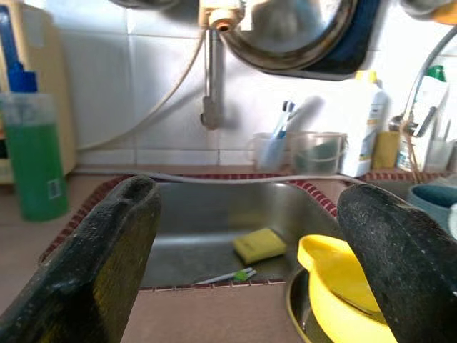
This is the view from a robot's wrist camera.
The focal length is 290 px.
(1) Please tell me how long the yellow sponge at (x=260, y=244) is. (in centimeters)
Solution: About 10.0cm
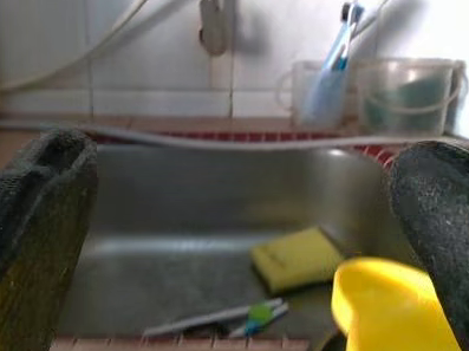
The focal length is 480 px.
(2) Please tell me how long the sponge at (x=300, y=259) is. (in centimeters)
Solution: About 9.8cm
